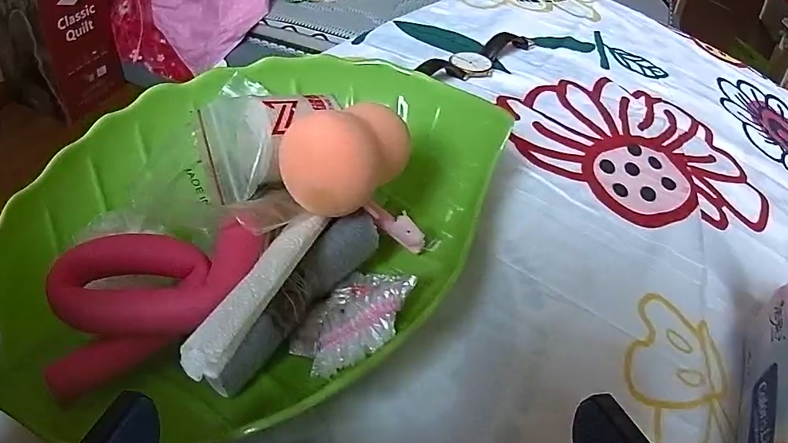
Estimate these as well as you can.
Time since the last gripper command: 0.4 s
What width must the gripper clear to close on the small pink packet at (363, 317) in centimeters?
4.2 cm
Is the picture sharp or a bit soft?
A bit soft, with little fine detail.
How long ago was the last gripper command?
0.4 s
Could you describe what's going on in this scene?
A container holding foam-like rolls, two round balls and some clear plastic packaging sits on a table. The tablecloth is printed with large flowers, and a watch lies on it further back. Parts of some boxes show at the sides, and two dark gripper tips poke in at the bottom edge.
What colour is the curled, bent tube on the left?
The curled tube is a deep pinkish red.
